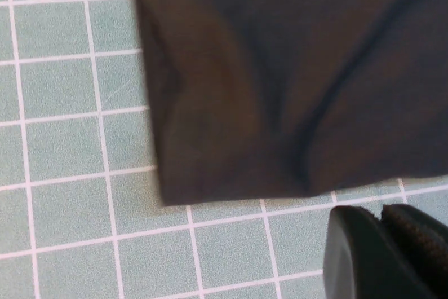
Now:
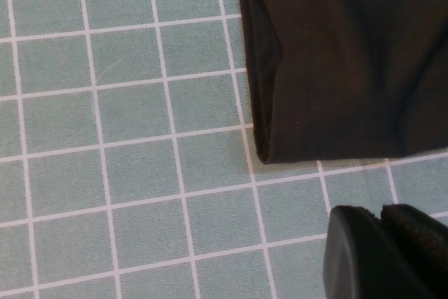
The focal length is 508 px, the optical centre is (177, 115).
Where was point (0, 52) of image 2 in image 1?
[3, 75]
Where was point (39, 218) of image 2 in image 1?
[42, 248]
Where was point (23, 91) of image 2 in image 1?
[27, 115]
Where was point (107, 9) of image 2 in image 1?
[113, 29]
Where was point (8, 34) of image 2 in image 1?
[10, 56]
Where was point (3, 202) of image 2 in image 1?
[6, 231]
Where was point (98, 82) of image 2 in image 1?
[103, 105]
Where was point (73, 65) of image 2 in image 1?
[78, 88]
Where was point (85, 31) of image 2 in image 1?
[90, 52]
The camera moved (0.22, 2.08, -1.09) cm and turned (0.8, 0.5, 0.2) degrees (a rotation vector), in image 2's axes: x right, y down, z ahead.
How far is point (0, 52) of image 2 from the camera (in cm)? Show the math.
Same point in image 1: (3, 75)
Lens distortion: small
Corrected for the turn = (3, 75) rotated by (-0.8, -0.5, -0.2) degrees = (-2, 83)
Disparity in y = 83 - 52 = 31 px
Pixels from centre = 83 - 115 = -32 px
Depth = (focal length * move down - pixels from centre * move ahead) / disparity = (508 * 2.08 - (-32) * (-1.09)) / 31 = (1056.64 - 34.88) / 31 = 1021.76 / 31 = 33.0 cm
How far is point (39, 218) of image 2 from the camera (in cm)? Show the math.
Same point in image 1: (42, 248)
Lens distortion: small
Corrected for the turn = (42, 248) rotated by (-0.8, -0.5, -0.2) degrees = (37, 256)
Disparity in y = 256 - 218 = 38 px
Pixels from centre = 256 - 115 = 141 px
Depth = (focal length * move down - pixels from centre * move ahead) / disparity = (508 * 2.08 - 141 * (-1.09)) / 38 = (1056.64 - (-153.69)) / 38 = 1210.33 / 38 = 31.9 cm
